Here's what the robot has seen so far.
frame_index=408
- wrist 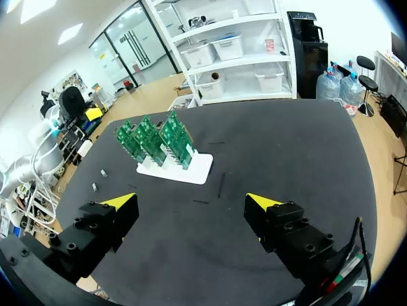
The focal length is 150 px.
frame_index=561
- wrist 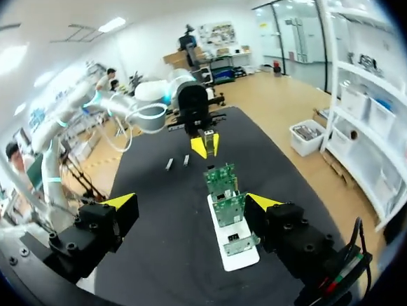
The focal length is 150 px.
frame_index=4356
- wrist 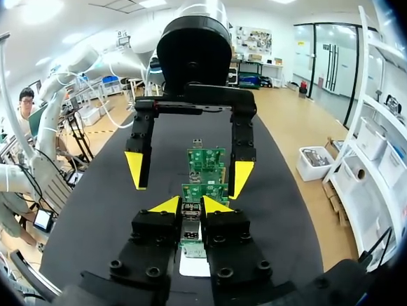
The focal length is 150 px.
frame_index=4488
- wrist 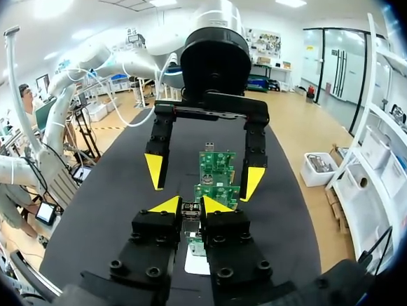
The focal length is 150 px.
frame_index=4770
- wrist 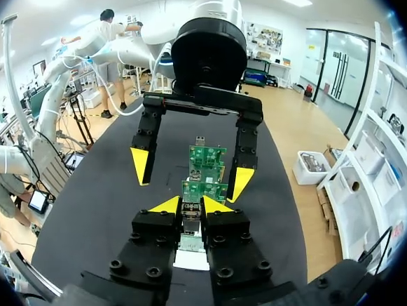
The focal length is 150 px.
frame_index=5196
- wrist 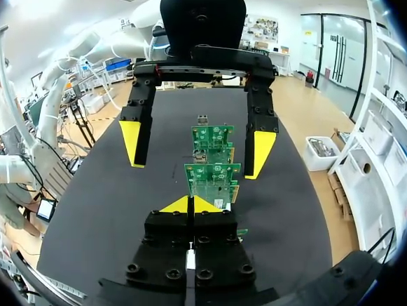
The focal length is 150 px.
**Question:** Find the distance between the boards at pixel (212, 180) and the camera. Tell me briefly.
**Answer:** Somewhere near 7.6in.

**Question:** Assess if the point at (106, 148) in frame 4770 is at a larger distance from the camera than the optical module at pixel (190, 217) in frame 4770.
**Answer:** yes

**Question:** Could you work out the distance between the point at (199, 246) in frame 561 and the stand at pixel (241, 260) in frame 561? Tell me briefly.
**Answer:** Straight line: 4.3in.

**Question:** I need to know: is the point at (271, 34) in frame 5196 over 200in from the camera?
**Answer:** no

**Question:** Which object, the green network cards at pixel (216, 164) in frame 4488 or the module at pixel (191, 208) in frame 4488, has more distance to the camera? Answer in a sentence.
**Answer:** The green network cards are further away.

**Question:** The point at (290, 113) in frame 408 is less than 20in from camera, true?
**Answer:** yes

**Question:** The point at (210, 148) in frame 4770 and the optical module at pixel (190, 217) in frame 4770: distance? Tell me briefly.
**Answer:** About 6.0in, straight-line.

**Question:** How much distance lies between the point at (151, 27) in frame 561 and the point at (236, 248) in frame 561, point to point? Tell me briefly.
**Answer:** ~161.1in

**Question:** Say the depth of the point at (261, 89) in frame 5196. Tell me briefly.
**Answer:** Somewhere near 4.6in.

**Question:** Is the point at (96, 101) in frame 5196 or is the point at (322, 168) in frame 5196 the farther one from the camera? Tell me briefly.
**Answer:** Looks like the point at (96, 101) in frame 5196.

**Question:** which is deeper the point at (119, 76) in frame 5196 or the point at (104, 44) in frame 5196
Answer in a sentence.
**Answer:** The point at (119, 76) in frame 5196, it's more distant.

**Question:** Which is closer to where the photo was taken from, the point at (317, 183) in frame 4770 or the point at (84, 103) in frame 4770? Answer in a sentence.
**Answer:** The nearer one is the point at (317, 183) in frame 4770.

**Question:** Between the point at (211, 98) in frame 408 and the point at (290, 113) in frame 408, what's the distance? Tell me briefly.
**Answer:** Approximately 54.0in.

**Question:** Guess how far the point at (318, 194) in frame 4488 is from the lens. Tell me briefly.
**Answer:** Around 43.0in.

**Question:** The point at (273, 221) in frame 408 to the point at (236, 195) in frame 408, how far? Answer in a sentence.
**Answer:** I'd say 8.6in.

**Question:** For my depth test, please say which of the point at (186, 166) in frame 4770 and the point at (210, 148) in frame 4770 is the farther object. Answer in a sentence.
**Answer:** My answer is the point at (186, 166) in frame 4770.

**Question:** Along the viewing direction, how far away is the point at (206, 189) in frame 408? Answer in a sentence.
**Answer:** I'd estimate 12.3in.

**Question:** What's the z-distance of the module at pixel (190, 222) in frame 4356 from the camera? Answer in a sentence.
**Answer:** It's 4.2in away.

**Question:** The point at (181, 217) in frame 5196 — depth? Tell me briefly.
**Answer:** 3.2in or so.

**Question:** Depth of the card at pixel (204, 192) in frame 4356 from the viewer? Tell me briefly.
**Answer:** Roughly 8.1in.

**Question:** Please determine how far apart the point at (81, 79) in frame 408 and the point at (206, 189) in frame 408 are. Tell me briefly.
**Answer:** Around 178.4in, point to point.

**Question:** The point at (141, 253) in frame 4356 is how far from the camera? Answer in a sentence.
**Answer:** The camera is 2.2in from the point at (141, 253) in frame 4356.

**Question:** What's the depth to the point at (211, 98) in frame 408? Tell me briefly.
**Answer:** 63.6in, roughly.

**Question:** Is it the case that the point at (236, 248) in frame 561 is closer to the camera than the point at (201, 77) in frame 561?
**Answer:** yes

